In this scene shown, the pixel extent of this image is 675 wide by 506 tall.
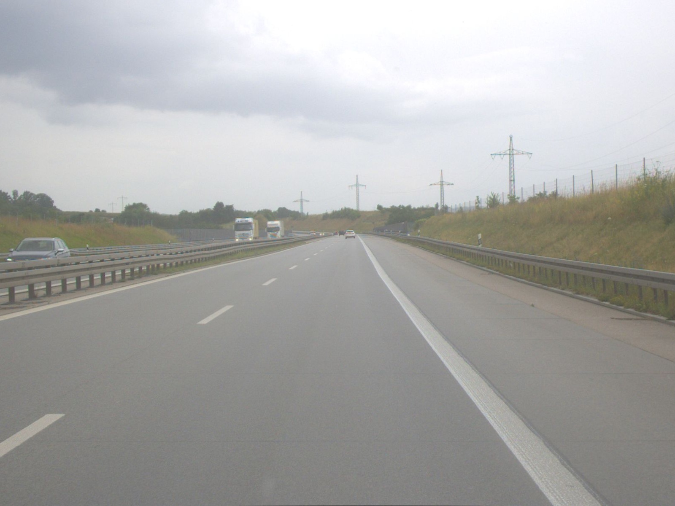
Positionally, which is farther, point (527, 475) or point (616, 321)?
point (616, 321)

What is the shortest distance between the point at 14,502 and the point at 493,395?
626cm

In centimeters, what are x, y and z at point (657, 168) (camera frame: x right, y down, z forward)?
(1017, -267, 4575)

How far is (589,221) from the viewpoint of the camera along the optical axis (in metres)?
55.2

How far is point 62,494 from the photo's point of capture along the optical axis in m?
8.49

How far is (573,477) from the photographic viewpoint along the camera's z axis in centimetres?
900

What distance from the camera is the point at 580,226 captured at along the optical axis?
2202 inches

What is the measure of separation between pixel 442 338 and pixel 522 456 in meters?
10.8

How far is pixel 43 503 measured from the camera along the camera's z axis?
26.5 feet

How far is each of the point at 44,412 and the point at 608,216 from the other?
41240 mm

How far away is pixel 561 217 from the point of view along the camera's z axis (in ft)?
211

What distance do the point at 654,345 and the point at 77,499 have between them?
12.4 m

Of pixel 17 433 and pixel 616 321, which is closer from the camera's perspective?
pixel 17 433

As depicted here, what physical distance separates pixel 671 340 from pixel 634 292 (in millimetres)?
10495

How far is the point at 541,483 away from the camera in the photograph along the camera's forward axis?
877 centimetres

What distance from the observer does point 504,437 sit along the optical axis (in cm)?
1079

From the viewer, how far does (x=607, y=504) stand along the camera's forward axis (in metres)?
8.11

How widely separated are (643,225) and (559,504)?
3618 centimetres

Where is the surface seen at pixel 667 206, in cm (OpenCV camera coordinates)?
(951, -134, 4152)

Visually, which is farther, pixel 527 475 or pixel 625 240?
pixel 625 240

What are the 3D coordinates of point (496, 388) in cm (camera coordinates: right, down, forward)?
(155, 131, 1411)

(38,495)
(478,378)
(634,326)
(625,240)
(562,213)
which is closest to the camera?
(38,495)

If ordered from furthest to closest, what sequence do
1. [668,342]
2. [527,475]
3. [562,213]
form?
[562,213] → [668,342] → [527,475]
